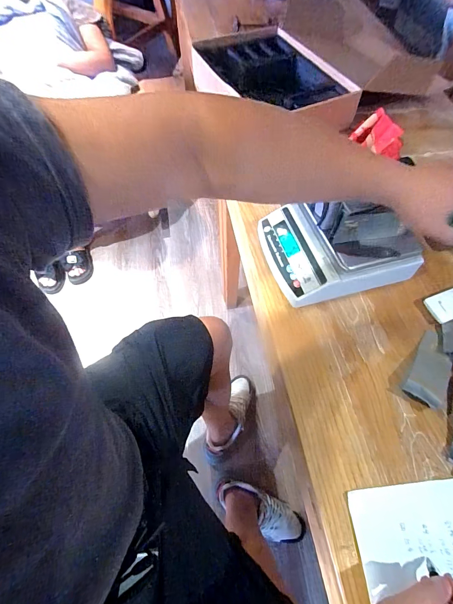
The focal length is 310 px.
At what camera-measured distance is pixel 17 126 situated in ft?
0.691

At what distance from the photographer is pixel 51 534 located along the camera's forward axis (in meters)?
0.249

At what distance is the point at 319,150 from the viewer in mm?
321

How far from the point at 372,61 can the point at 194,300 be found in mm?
1043

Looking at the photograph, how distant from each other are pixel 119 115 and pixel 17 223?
110 mm

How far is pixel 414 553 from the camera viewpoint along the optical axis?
1.121 feet

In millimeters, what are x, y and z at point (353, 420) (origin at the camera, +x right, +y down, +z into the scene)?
(186, 174, 429)

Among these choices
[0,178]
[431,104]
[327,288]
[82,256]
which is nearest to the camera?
[0,178]

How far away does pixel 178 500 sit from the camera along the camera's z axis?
506 mm

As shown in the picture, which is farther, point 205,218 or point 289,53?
point 205,218

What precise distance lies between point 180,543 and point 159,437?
0.165m

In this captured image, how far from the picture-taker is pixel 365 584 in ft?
1.079

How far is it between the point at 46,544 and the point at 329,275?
0.465m

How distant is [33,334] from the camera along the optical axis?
0.237 meters

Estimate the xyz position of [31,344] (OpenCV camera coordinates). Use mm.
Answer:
(-139, 32, 234)

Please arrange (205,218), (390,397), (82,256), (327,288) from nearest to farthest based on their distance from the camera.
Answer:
(390,397), (327,288), (82,256), (205,218)

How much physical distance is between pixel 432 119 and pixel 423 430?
840 millimetres

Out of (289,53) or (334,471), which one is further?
(289,53)

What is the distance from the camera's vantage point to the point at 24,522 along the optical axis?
21.8cm

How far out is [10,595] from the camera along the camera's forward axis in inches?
7.74

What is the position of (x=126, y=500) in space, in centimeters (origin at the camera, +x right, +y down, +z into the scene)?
(-11.8, 23.9, 36.3)

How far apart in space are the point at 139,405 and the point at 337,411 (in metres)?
0.342

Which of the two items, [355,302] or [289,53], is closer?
[355,302]
